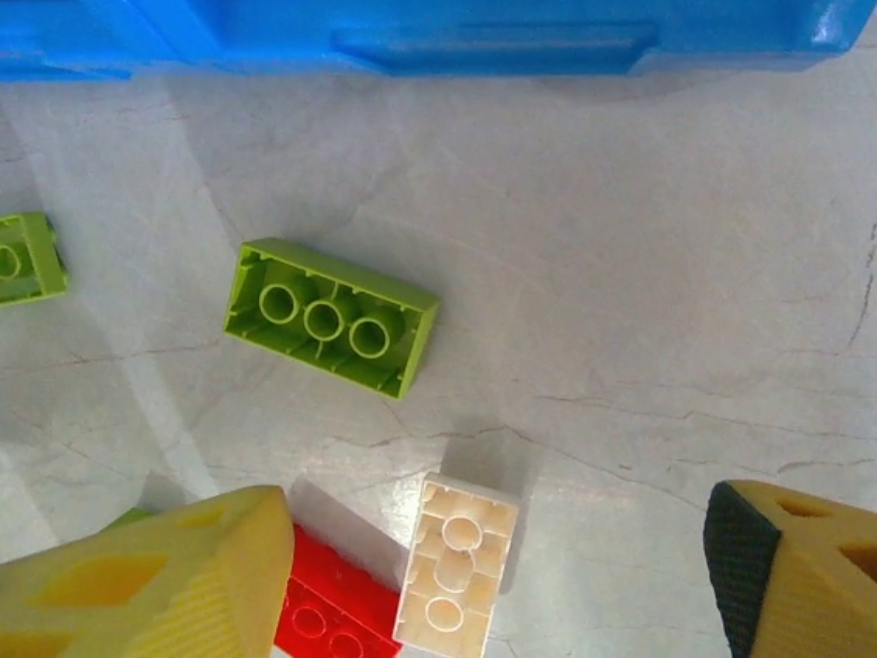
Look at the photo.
is the red lego located at (339, 615) on the gripper's right side
no
In the wrist-mounted camera's frame, is an up or a down shift needed to point at the red lego located at (339, 615)?
down
How far does the red lego located at (339, 615) lie from the point of view of this shot in millimeters?
216 mm
